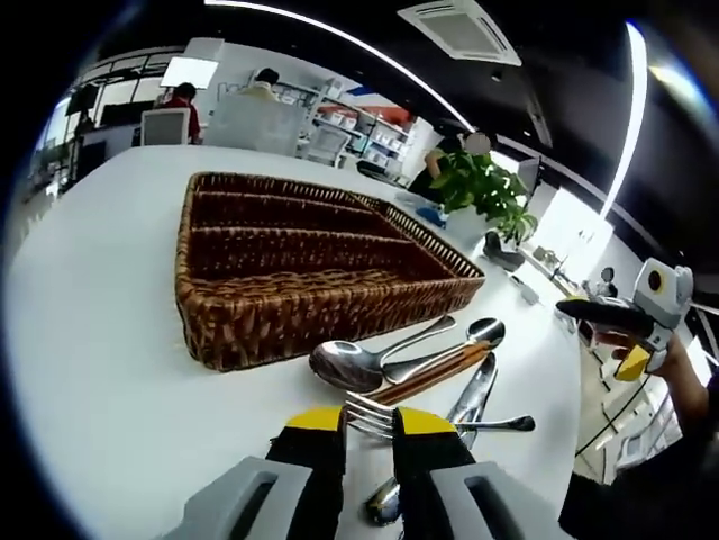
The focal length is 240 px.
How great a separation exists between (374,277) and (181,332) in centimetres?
19.6

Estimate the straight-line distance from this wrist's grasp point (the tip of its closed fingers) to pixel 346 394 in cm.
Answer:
2.1

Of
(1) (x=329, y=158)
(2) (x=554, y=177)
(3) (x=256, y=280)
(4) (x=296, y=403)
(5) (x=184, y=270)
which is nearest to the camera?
(5) (x=184, y=270)

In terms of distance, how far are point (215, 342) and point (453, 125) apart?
562.7cm

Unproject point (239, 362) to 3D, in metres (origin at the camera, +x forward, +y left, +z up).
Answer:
(0.112, 0.073, -0.040)

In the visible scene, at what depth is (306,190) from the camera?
31.5 centimetres

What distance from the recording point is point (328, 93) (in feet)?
9.800

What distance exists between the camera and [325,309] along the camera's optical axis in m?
0.129

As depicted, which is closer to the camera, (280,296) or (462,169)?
(280,296)

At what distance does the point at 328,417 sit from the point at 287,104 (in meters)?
1.205

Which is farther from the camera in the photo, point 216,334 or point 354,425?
point 354,425

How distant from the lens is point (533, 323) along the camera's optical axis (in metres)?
0.405

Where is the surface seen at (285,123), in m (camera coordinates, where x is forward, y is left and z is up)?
(0.833, 0.393, 0.756)

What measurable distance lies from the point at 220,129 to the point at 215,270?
992 mm

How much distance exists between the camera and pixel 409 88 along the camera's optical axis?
10.481 feet

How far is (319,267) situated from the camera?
218 millimetres

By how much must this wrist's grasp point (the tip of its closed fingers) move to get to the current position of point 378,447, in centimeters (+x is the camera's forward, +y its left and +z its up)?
(-1.2, -0.6, -3.8)

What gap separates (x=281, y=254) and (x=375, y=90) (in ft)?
15.788

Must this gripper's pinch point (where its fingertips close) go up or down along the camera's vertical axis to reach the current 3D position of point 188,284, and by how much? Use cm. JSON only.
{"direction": "up", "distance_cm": 5.3}

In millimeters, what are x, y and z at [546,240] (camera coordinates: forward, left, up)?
(3434, -3199, 905)

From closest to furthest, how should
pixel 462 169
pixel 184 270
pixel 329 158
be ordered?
pixel 184 270 < pixel 462 169 < pixel 329 158

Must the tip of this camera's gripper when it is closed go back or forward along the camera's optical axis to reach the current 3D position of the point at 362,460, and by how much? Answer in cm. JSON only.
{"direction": "back", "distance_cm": 2.2}

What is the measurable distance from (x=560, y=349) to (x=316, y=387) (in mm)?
492

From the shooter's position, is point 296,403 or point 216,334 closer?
point 216,334

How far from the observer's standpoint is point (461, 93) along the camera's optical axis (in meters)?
2.685

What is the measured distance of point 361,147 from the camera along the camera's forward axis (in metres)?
3.664

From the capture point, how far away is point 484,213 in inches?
24.31
